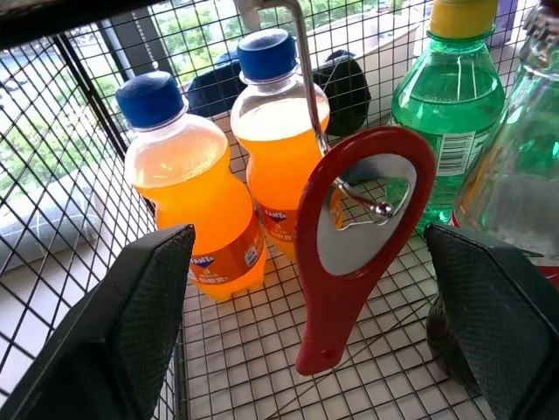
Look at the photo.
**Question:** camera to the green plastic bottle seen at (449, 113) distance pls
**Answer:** 18.8 cm or so.

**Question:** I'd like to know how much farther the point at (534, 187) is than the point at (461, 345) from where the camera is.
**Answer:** The gap is 2.6 cm.

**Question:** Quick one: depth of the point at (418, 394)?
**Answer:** The camera is 18.5 cm from the point at (418, 394).

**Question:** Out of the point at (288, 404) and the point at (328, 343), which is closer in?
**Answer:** The nearer one is the point at (328, 343).

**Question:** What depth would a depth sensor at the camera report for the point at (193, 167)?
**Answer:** Looks like 17.6 cm.

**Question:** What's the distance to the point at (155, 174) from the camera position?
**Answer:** 17.7 cm or so.

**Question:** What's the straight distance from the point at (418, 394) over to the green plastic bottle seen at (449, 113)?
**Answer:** Best guess: 15.4 cm.

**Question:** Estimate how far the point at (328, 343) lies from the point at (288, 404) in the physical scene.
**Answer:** Around 8.9 cm, point to point.

